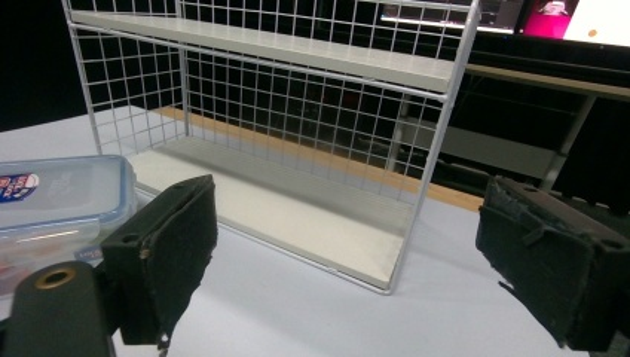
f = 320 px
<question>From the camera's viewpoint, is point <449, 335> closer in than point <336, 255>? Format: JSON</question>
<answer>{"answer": true}</answer>
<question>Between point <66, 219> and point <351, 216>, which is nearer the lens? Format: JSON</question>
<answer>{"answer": "point <66, 219>"}</answer>
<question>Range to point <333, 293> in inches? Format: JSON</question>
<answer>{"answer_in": 11.7}</answer>
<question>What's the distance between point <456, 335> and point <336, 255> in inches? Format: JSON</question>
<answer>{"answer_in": 5.0}</answer>
